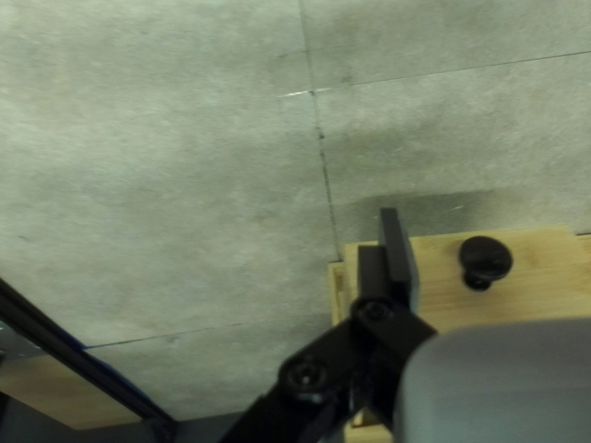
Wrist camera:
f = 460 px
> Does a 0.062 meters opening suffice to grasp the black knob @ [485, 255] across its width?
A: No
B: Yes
B
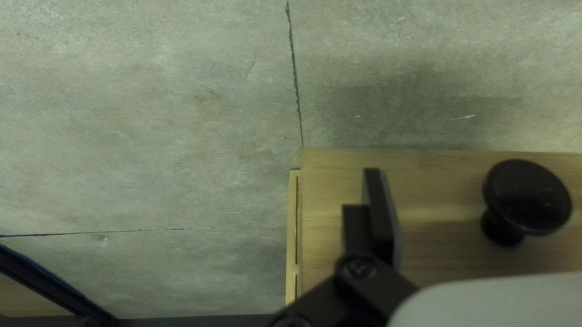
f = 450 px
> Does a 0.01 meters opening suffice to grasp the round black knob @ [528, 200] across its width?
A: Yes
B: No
B
